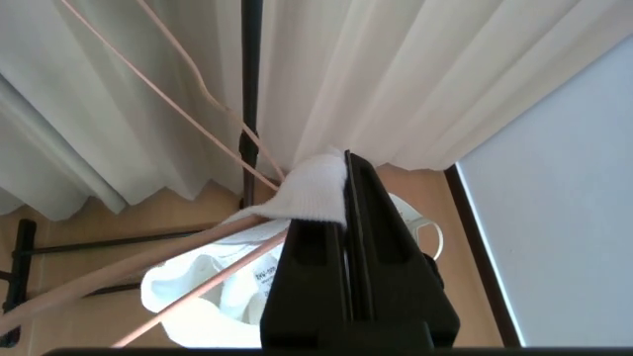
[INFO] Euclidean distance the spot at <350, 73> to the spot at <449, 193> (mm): 1095
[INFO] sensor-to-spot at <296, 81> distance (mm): 768
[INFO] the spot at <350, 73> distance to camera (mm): 763
